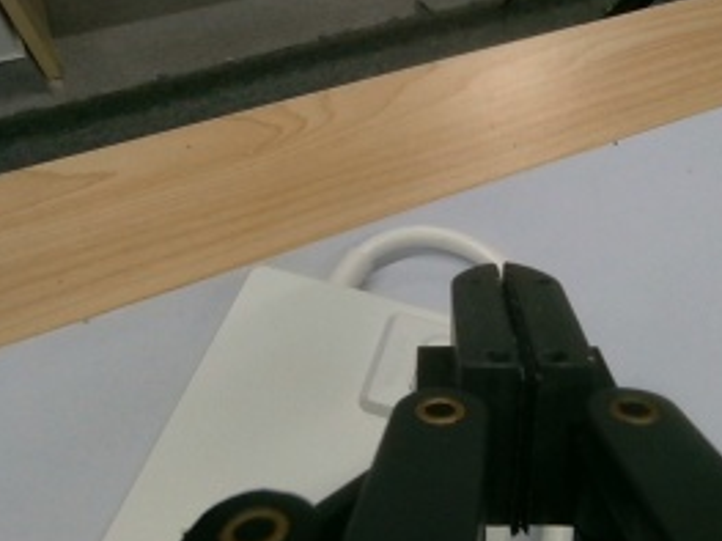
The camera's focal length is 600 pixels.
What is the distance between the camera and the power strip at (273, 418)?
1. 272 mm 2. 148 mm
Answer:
2.
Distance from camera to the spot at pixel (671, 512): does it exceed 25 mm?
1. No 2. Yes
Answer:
2.
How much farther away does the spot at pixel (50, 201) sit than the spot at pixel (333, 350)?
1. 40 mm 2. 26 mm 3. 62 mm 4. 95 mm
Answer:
4.
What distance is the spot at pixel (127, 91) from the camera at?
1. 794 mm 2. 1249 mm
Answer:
2.
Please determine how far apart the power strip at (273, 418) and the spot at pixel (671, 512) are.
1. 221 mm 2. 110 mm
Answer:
2.
